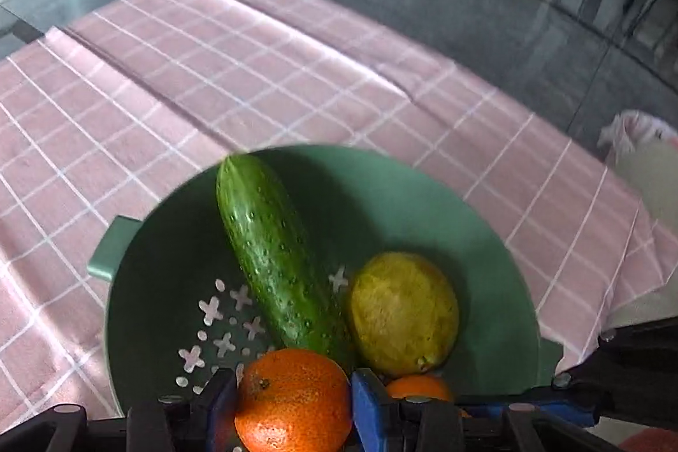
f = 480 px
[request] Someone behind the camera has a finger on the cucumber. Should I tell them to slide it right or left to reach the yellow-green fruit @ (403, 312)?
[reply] Right
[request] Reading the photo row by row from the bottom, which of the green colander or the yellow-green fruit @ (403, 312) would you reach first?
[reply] The yellow-green fruit
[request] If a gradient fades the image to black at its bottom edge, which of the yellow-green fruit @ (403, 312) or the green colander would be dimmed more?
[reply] The yellow-green fruit
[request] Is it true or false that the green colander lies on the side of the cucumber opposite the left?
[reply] True
